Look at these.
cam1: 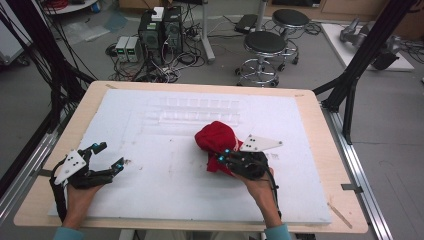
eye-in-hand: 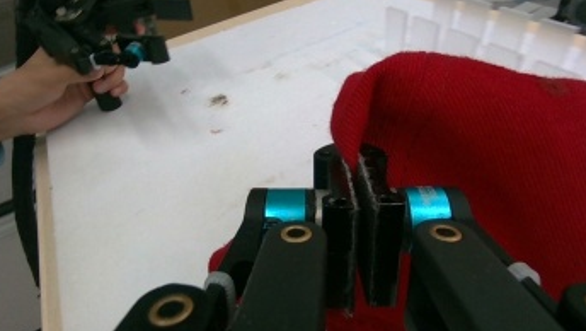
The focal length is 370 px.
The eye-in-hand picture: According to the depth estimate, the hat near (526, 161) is 5 in from the camera.
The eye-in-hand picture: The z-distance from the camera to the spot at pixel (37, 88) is 14 in.
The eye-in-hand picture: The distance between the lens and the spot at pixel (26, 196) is 17 in.
